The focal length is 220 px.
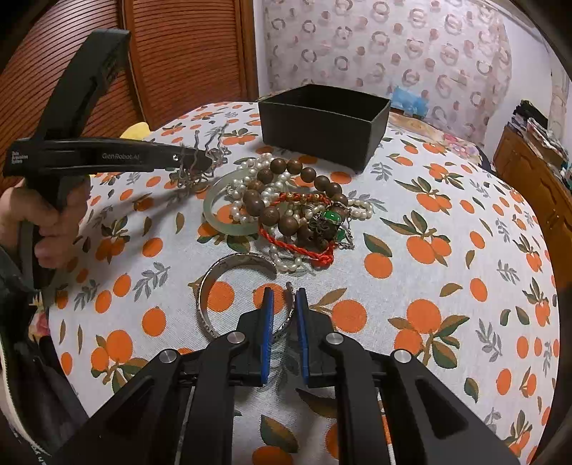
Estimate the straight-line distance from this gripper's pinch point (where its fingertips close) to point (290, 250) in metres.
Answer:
0.035

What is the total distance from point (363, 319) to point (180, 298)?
0.118m

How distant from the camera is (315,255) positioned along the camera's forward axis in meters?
0.143

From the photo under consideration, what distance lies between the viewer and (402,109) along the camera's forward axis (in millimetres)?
1412

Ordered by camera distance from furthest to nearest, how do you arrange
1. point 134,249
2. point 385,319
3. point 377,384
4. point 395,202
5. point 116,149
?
point 395,202
point 134,249
point 385,319
point 116,149
point 377,384

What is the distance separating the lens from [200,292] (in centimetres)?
13.1

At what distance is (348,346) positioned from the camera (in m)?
0.073

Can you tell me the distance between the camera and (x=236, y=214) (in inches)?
6.69

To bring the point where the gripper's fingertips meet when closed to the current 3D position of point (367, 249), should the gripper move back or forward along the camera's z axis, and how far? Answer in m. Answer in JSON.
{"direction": "forward", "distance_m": 0.022}

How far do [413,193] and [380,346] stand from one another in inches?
6.05

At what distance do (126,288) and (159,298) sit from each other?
1.46 inches

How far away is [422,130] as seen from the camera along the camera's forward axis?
3.175 feet

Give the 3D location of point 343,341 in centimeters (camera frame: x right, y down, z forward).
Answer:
(2.2, 3.8, 7.5)

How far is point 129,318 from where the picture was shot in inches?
4.78

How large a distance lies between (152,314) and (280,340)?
0.088 metres

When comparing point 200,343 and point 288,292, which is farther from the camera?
point 288,292

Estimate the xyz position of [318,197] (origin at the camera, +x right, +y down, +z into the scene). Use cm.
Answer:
(2.6, -3.4, 16.8)

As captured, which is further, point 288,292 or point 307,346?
point 288,292

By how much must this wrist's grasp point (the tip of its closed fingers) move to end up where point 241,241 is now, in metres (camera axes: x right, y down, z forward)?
(-0.033, -0.037, 0.032)

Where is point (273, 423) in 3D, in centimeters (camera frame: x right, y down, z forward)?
(-0.6, 9.5, 8.5)

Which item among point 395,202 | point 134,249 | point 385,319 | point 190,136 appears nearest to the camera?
point 385,319

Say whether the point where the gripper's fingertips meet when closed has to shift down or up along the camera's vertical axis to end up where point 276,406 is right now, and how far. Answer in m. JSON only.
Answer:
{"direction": "down", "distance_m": 0.050}

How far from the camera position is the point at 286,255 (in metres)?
0.151

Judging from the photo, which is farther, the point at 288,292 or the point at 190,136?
the point at 190,136

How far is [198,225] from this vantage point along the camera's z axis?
6.84 inches

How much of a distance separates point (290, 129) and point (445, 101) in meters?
2.023

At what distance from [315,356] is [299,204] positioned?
113 mm
